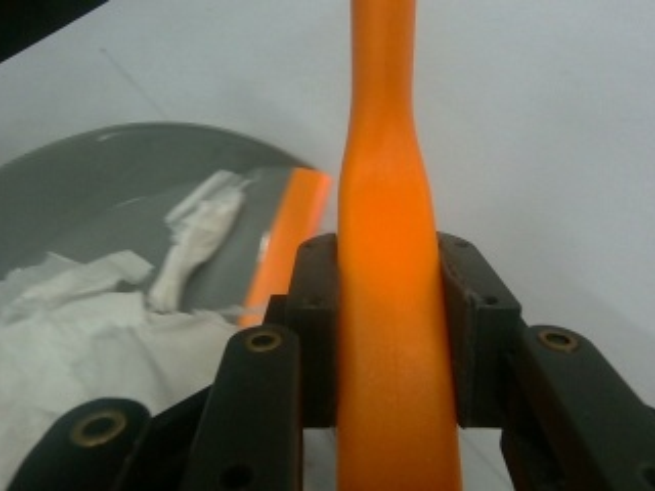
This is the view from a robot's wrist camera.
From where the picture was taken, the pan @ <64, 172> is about 207 millimeters away.
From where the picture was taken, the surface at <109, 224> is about 210 millimeters away.
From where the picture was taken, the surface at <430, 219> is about 99 millimeters away.
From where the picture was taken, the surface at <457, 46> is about 221 millimeters away.
